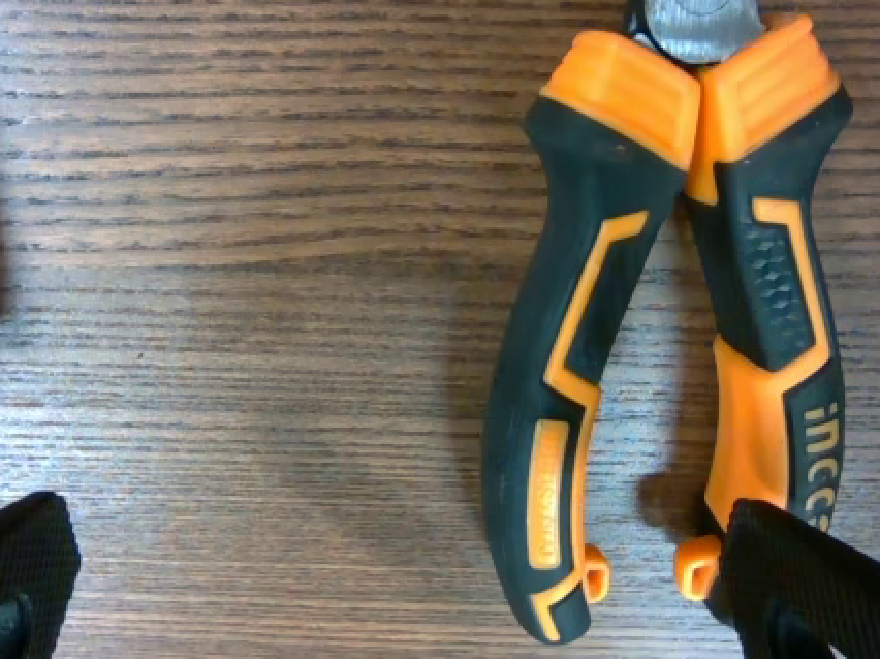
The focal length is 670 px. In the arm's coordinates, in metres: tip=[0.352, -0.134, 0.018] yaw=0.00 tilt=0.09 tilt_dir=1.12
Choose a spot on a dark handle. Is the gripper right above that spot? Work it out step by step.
Dark handle: pixel (616, 184)
Going straight down, the gripper lands at: (394, 420)
Offset right in the picture ~ 0.029 m
Offset up in the picture ~ 0.047 m
Picture right, in the arm's axes = (cos(yaw), sin(yaw)) = (cos(0.00), sin(0.00)) = (1.000, 0.000)
Picture up, in the arm's axes = (-sin(yaw), cos(yaw)) = (0.000, 1.000)
Move = offset right * picture right + offset up * picture up = 0.029 * (1.000, 0.000) + 0.047 * (0.000, 1.000) = (0.029, 0.047) m
Goal = tip + move = (0.352, -0.134) + (0.029, 0.047) = (0.381, -0.087) m
Distance to move = sqrt(0.029**2 + 0.047**2) = 0.055 m
Lined up (within 0.02 m)? 0.055 >= 0.02, so no
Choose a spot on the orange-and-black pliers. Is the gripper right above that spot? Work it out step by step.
Orange-and-black pliers: pixel (693, 104)
Going straight down, the gripper lands at: (394, 420)
Offset right in the picture ~ 0.038 m
Offset up in the picture ~ 0.058 m
Picture right, in the arm's axes = (cos(yaw), sin(yaw)) = (cos(0.00), sin(0.00)) = (1.000, 0.000)
Picture up, in the arm's axes = (-sin(yaw), cos(yaw)) = (0.000, 1.000)
Move = offset right * picture right + offset up * picture up = 0.038 * (1.000, 0.000) + 0.058 * (0.000, 1.000) = (0.038, 0.058) m
Goal = tip + move = (0.352, -0.134) + (0.038, 0.058) = (0.390, -0.076) m
Distance to move = sqrt(0.038**2 + 0.058**2) = 0.069 m
Lined up (within 0.02 m)? 0.069 >= 0.02, so no
